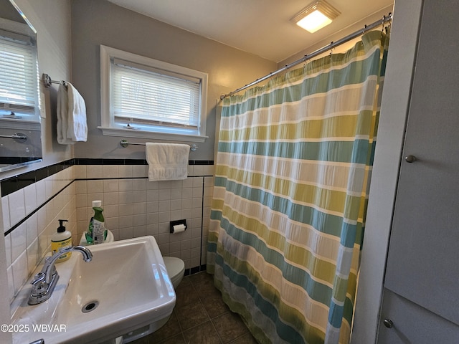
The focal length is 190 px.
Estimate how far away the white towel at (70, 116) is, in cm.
100.6
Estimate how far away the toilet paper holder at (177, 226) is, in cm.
185.4
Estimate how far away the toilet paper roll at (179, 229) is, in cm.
182.5
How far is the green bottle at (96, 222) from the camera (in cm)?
120.8
